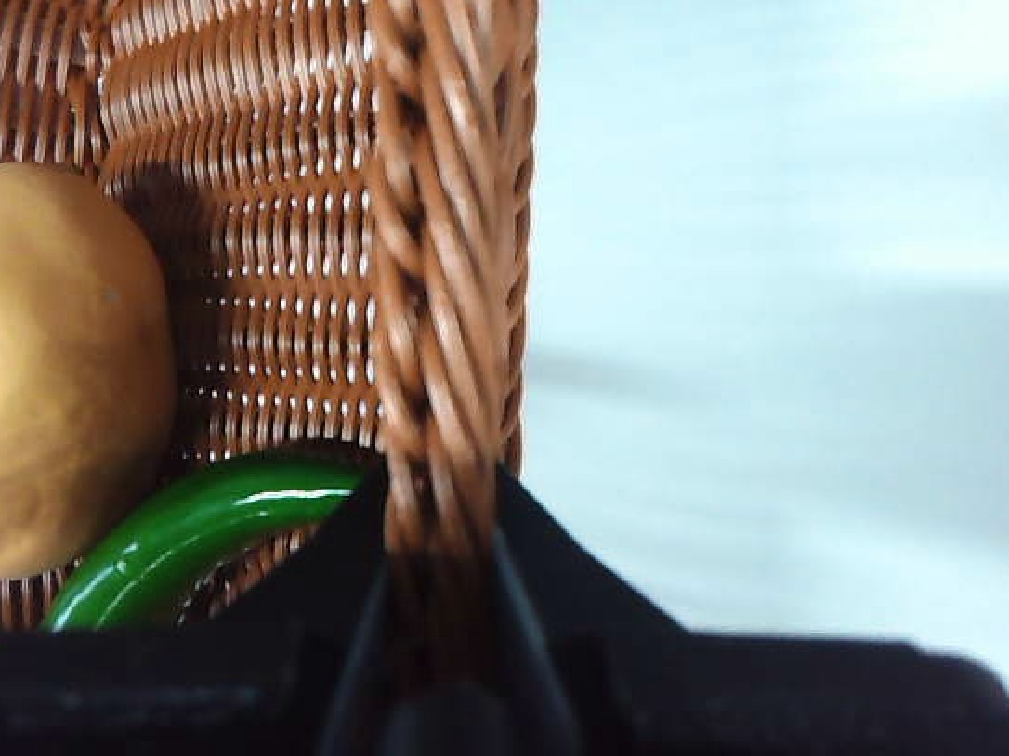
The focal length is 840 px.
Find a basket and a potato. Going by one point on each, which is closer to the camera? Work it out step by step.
Basket: pixel (281, 54), depth ≈ 19.6 cm
Potato: pixel (12, 383), depth ≈ 16.6 cm
Depths: 16.6 < 19.6
Closer: potato
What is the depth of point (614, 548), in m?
0.282
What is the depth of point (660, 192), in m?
0.306
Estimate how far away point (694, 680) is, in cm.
5.5
